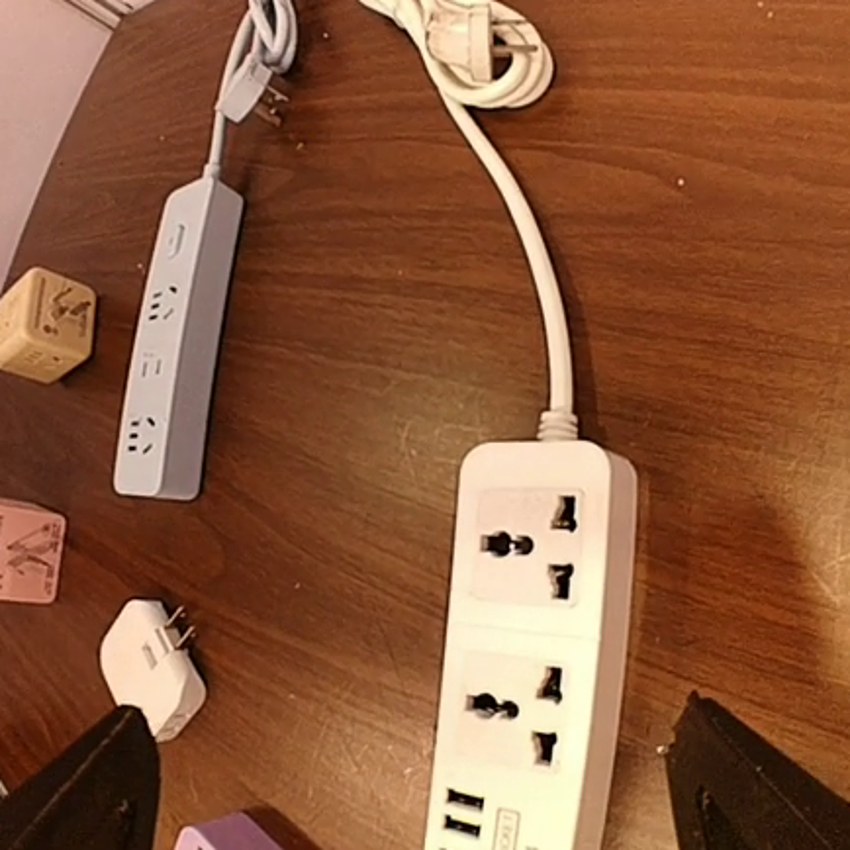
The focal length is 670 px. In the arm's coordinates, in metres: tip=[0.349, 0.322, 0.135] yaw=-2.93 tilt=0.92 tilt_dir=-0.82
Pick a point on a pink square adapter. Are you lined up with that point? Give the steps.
Pink square adapter: pixel (8, 541)
Going straight down, the gripper lands at: (612, 684)
Gap right in the image ~ -0.352 m
Gap up in the image ~ 0.058 m
Image right, in the arm's axes = (cos(yaw), sin(yaw)) = (cos(-2.93), sin(-2.93)) = (-0.978, -0.210)
Image up, in the arm's axes = (-sin(yaw), cos(yaw)) = (0.210, -0.978)
Move = gap right * image right + gap up * image up = -0.352 * (-0.978, -0.210) + 0.058 * (0.210, -0.978) = (0.356, 0.017) m
Goal = tip + move = (0.349, 0.322) + (0.356, 0.017) = (0.705, 0.339) m
Length of the move = sqrt(0.356**2 + 0.017**2) = 0.356 m
Lined up (within 0.02 m)? 0.356 >= 0.02, so no
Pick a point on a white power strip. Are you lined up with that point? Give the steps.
White power strip: pixel (547, 508)
Going straight down, the gripper lands at: (612, 684)
Gap right in the image ~ -0.013 m
Gap up in the image ~ 0.052 m
Image right, in the arm's axes = (cos(yaw), sin(yaw)) = (cos(-2.93), sin(-2.93)) = (-0.978, -0.210)
Image up, in the arm's axes = (-sin(yaw), cos(yaw)) = (0.210, -0.978)
Move = gap right * image right + gap up * image up = -0.013 * (-0.978, -0.210) + 0.052 * (0.210, -0.978) = (0.024, -0.048) m
Goal = tip + move = (0.349, 0.322) + (0.024, -0.048) = (0.373, 0.274) m
Length of the move = sqrt(0.024**2 + (-0.048)**2) = 0.054 m
Lined up (within 0.02 m)? 0.054 >= 0.02, so no
